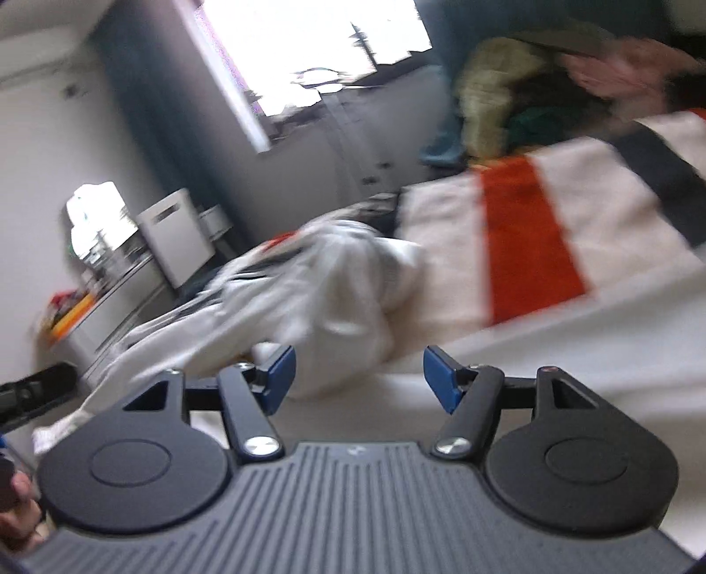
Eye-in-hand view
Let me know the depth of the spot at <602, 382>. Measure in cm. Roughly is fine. ~15 cm
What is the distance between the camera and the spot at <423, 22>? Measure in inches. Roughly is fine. ~43 in
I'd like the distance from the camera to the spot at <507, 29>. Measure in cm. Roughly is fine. ~103 cm
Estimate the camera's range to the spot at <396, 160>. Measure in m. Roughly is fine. ~1.51 m
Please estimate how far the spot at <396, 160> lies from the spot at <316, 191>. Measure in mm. ~465 mm
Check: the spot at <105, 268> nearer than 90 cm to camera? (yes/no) no
